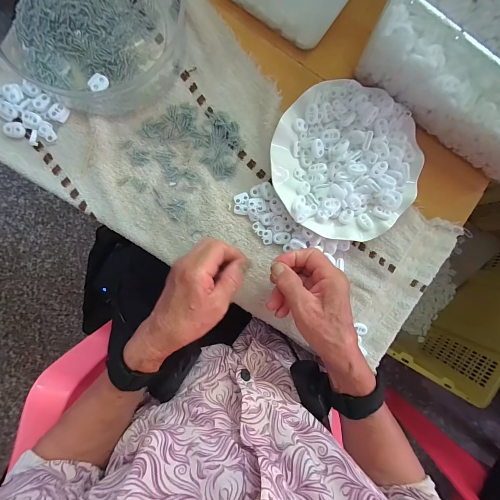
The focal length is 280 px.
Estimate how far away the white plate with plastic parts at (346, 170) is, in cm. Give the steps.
Edges: (346, 78), (346, 241)
True size ≈ 19.8 cm
Size in pixels = 241 - 78 = 163 px
Depth = focal length · true size / size in pixels = 280 · 19.8 / 163 = 34.0 cm
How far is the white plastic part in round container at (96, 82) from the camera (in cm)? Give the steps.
Edges: (87, 82), (109, 82)
True size ≈ 2.5 cm
Size in pixels = 109 - 87 = 22 px
Depth = focal length · true size / size in pixels = 280 · 2.5 / 22 = 31.8 cm
